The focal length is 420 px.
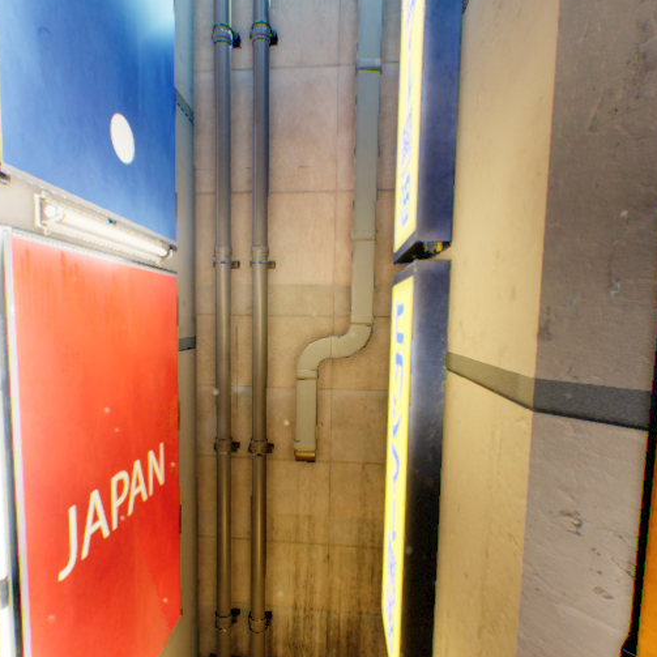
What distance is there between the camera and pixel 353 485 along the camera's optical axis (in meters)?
5.81

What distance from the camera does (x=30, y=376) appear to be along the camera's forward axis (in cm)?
248

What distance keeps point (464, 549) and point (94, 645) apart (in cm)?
307

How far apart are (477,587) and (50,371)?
3245 mm

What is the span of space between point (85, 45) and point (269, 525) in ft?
18.9

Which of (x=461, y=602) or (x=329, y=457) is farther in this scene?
(x=329, y=457)

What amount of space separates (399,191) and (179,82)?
2.99 metres

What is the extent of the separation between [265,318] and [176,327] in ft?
3.75

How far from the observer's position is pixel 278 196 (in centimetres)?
573

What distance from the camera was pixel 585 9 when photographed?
2.06 metres

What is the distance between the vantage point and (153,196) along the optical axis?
4278 millimetres

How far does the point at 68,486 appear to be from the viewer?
2822mm

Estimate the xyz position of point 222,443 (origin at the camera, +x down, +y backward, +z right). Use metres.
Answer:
(1.56, -5.43, -1.44)

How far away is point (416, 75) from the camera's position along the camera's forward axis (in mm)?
4180

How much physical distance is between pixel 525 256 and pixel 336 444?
4106 mm

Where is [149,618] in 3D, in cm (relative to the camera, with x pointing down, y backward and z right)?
(309, -410, -191)

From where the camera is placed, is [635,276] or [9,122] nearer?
[635,276]

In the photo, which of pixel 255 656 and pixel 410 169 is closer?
pixel 410 169

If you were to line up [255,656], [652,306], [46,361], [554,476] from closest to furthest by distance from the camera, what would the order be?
1. [652,306]
2. [554,476]
3. [46,361]
4. [255,656]

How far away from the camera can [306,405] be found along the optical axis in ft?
18.6

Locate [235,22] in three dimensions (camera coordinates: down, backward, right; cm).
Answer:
(-400, -569, -125)

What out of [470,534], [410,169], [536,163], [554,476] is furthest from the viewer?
[410,169]

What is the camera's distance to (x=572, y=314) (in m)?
2.07
